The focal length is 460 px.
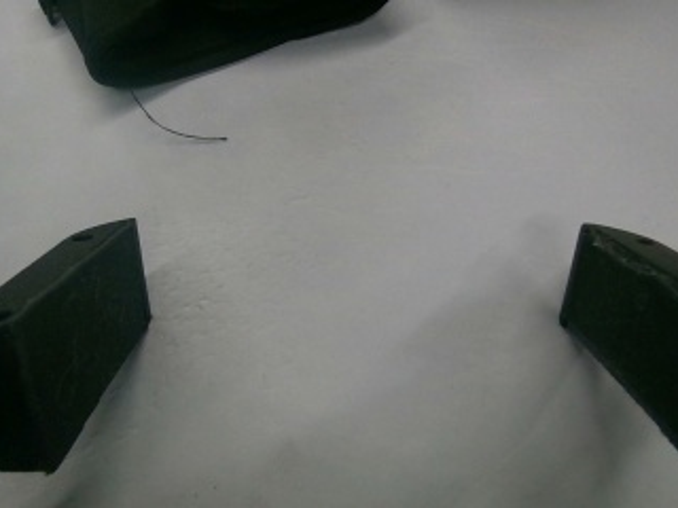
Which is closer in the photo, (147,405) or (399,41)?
(147,405)

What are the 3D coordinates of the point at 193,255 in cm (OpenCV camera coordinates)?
(-3.3, 0.0, 10.3)

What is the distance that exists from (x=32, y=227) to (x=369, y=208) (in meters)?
0.078

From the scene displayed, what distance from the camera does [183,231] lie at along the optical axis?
0.105 meters

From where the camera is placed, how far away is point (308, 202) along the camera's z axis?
11.0cm

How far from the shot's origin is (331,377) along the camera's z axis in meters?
0.093

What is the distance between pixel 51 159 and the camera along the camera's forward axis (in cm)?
11.1

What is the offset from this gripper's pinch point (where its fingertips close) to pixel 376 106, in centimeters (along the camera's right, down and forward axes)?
(0.3, -4.1, 1.1)

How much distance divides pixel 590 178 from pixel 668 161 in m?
0.023

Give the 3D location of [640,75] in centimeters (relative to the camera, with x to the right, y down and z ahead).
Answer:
(8.6, -5.1, 13.3)

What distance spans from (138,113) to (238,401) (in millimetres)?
78

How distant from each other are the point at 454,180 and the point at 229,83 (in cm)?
6.5

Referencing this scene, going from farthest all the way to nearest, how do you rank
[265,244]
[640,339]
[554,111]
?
[554,111]
[265,244]
[640,339]

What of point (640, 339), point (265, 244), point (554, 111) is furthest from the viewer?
point (554, 111)

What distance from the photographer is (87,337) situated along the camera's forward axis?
0.069 m

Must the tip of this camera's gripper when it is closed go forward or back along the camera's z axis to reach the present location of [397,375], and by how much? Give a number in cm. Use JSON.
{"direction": "back", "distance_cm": 1.8}

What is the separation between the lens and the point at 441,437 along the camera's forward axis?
90 millimetres

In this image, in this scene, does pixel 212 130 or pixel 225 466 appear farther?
pixel 212 130

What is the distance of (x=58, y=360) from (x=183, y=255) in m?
0.043

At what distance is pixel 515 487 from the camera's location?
0.086m

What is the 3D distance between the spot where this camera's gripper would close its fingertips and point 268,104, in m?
0.050

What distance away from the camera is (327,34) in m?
0.133

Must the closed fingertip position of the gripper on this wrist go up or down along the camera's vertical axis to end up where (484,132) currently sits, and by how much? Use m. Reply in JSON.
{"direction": "up", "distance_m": 0.034}

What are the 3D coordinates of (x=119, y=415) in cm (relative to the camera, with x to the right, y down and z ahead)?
(-4.3, 3.2, 8.8)

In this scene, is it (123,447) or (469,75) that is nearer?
(123,447)

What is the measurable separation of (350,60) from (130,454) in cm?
11.1

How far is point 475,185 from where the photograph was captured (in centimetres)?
11.5
